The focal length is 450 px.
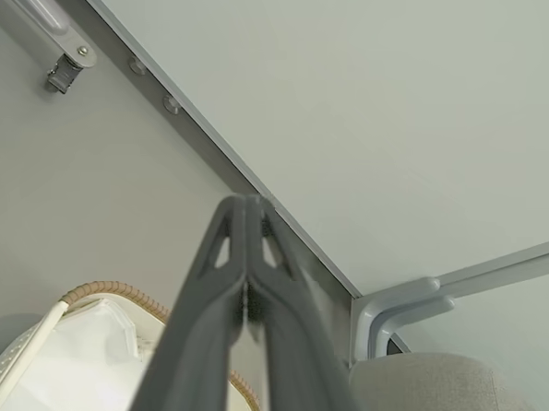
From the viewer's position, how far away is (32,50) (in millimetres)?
660

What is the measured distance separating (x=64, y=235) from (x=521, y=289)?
87.3cm

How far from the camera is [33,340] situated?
13.43 inches

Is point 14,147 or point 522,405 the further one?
point 522,405

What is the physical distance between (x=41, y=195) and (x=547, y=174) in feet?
2.598

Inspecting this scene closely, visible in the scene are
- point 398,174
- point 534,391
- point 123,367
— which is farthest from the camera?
point 534,391

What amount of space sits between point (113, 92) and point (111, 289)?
459 millimetres

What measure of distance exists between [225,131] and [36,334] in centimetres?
54.3

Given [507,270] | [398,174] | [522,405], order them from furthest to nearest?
[507,270] > [398,174] > [522,405]

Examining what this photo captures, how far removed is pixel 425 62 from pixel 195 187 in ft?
1.440

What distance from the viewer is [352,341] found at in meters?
0.980

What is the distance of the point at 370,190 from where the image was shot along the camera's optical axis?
2.789 ft

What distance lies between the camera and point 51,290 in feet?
1.748

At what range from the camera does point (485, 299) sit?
0.975m

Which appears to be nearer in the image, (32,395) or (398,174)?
(32,395)

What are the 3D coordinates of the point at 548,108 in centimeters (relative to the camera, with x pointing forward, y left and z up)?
(71.0, -41.4, 14.7)

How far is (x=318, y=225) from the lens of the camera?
0.924m

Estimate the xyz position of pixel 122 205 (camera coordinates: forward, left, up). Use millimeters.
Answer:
(680, 235, 0)

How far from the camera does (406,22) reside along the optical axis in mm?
665

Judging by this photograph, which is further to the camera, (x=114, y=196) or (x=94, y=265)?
(x=114, y=196)

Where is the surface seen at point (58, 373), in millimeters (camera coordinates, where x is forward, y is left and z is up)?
(436, 221, -174)

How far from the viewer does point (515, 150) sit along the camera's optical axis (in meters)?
0.761

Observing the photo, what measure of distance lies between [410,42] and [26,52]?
57.6cm
